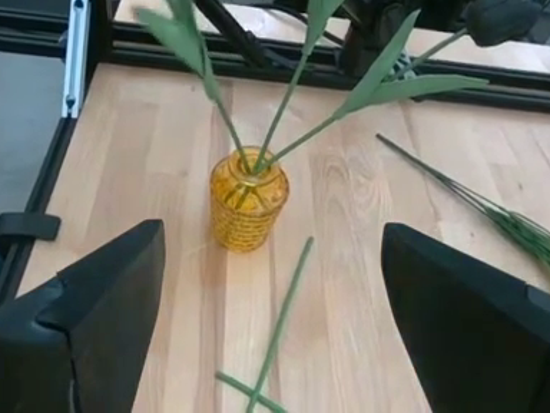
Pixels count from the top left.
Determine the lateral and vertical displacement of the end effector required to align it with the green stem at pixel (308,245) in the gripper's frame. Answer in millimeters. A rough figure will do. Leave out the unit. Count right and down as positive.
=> (65, 195)
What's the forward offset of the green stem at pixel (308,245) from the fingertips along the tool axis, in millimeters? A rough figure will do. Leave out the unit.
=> 315
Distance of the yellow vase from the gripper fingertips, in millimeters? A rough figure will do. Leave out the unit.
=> 296
